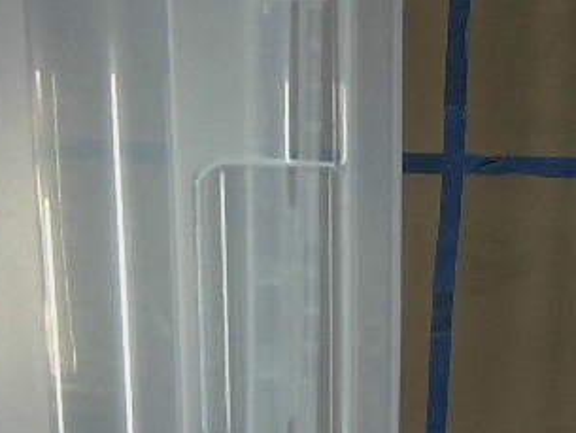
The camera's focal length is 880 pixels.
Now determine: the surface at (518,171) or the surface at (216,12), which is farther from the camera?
The surface at (518,171)
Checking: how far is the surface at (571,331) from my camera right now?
Roughly 419 millimeters
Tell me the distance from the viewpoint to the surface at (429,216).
Roughly 412 millimeters
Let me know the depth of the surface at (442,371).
Roughly 430 millimeters
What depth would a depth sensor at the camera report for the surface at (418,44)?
Roughly 396 millimeters
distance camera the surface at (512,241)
Roughly 411 millimeters
